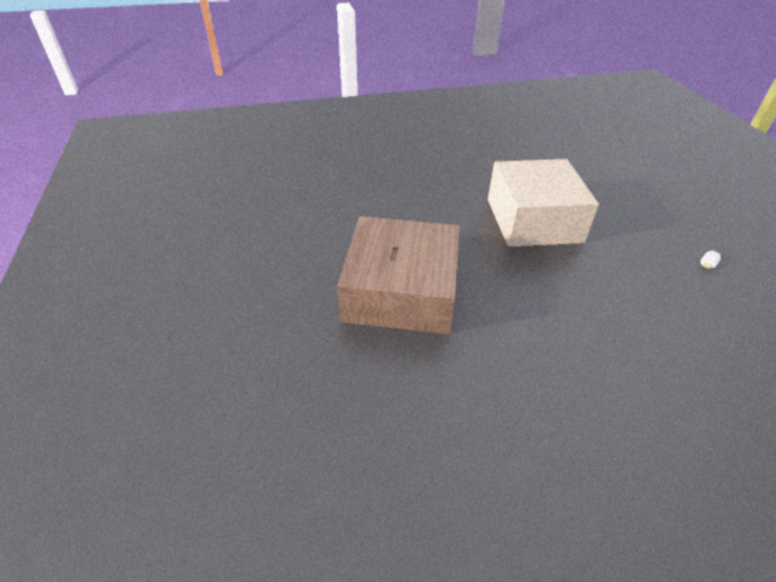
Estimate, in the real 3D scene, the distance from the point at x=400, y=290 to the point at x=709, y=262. approximately 337 mm
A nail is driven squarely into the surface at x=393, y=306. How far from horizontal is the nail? approximately 0 deg
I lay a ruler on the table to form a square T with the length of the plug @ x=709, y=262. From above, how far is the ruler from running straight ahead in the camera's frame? approximately 46 deg
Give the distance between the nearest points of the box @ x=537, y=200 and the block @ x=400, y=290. approximately 65 mm
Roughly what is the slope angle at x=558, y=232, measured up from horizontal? approximately 90 deg
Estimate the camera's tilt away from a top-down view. approximately 46 deg
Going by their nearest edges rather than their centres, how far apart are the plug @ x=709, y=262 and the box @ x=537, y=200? approximately 116 mm
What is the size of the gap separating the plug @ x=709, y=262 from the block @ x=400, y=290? approximately 255 mm
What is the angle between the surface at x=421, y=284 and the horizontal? approximately 0 deg
